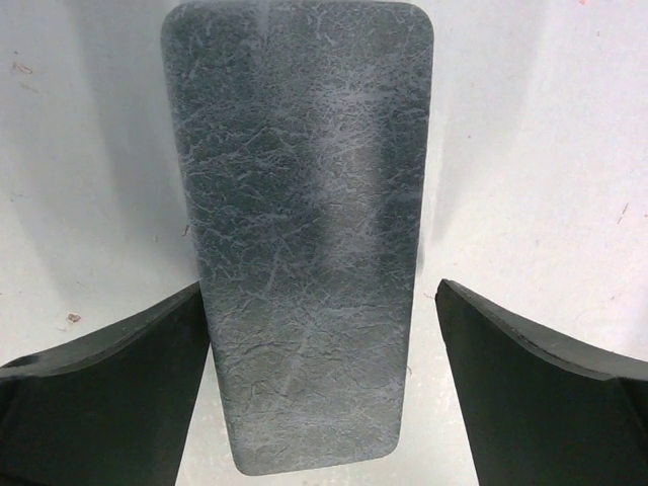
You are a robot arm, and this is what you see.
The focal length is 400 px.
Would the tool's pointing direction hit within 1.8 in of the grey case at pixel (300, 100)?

no

